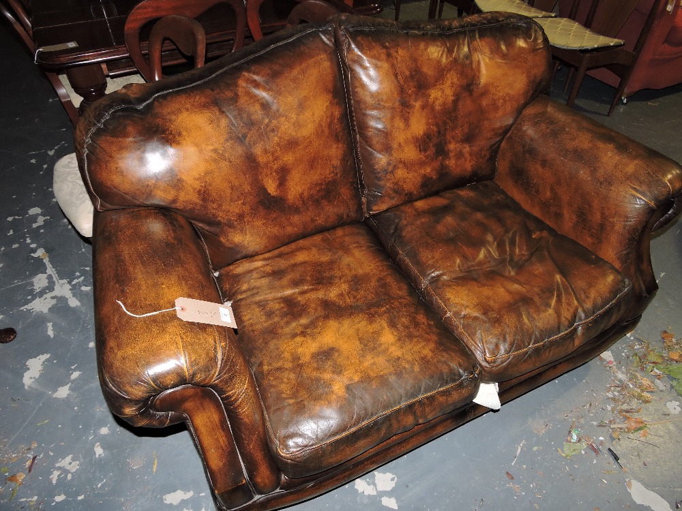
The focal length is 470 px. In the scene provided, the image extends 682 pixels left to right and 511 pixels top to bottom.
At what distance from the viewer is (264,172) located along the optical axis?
1.33 meters

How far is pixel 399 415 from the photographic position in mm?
1124

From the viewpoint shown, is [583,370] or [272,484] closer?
[272,484]

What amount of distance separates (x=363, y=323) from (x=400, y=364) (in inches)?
5.8

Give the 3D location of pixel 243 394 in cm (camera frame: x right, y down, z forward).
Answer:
(-21, 30, 102)

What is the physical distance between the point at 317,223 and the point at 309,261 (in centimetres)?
14

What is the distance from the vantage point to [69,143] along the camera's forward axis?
2.67 metres

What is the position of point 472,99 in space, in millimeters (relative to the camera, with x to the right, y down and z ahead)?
(432, -515, 1529)

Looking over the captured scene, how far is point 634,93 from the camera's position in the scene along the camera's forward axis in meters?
3.12

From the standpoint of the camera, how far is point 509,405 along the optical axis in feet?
5.20

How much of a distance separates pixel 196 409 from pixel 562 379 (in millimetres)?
1273

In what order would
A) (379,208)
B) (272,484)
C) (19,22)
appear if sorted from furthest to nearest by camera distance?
(19,22) → (379,208) → (272,484)

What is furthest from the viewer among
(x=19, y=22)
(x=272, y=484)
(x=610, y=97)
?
(x=610, y=97)

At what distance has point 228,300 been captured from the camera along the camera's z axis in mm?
1337

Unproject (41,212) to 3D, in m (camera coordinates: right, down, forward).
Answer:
(-1.46, -0.21, 2.27)

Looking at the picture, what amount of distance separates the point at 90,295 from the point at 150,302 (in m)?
1.10

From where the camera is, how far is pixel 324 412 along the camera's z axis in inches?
42.3

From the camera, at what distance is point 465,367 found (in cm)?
120

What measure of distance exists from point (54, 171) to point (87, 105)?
0.96 ft

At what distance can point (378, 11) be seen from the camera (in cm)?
212

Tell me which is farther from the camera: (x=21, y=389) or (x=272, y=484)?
(x=21, y=389)

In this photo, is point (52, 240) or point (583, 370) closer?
point (583, 370)

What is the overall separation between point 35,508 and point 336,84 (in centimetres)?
151
